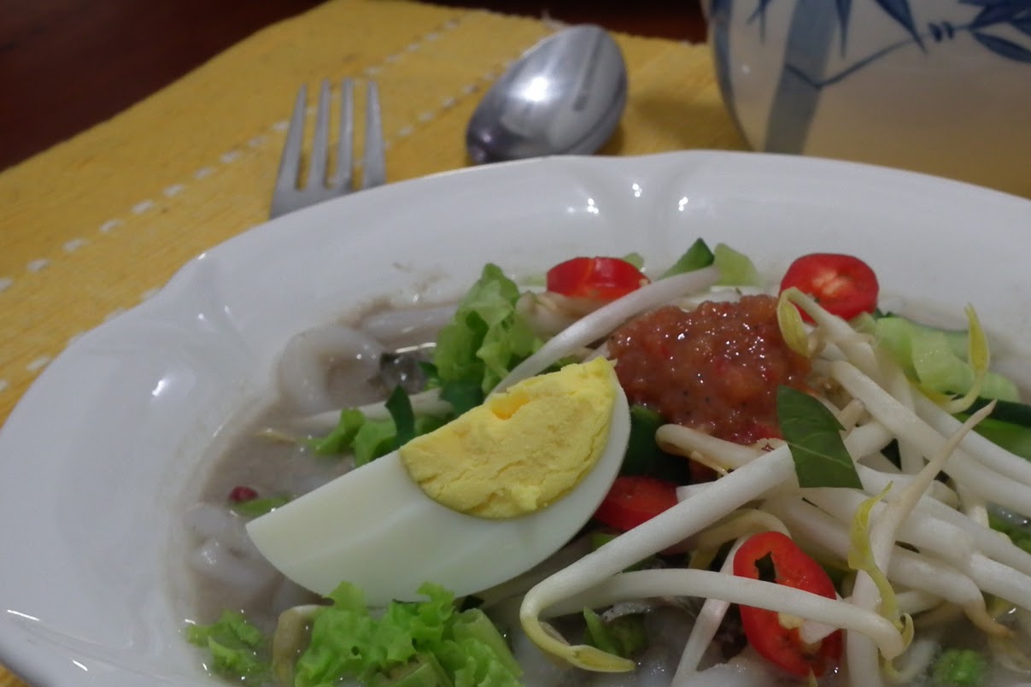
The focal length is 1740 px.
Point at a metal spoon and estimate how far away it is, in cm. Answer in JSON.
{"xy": [553, 99], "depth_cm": 42.0}
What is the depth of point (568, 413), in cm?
27.2
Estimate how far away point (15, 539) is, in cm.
25.4
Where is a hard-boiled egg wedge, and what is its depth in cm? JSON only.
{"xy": [461, 494], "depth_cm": 26.9}
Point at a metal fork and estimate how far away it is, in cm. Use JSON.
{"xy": [320, 150], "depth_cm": 40.5}
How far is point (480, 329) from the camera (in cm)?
30.6
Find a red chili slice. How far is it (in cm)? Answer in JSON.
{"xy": [770, 621], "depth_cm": 26.2}
